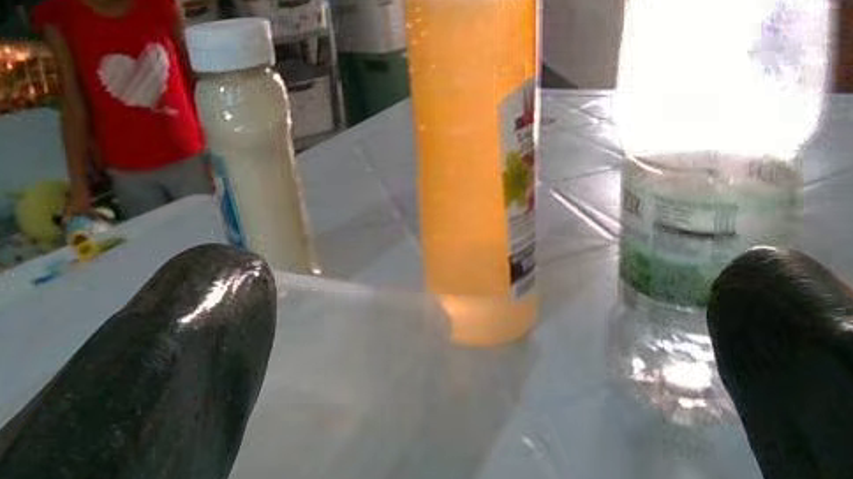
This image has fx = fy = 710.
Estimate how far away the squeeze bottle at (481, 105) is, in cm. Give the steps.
Physical size ~ 4.8 cm
Opposite edges: (413, 105), (536, 105)
Size in the image = 536 - 413 = 123 px
Depth = focal length * physical size / size in the image = 710 * 4.8 / 123 = 27.7 cm
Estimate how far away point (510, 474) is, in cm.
24.3
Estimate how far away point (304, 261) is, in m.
0.365
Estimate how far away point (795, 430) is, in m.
0.081
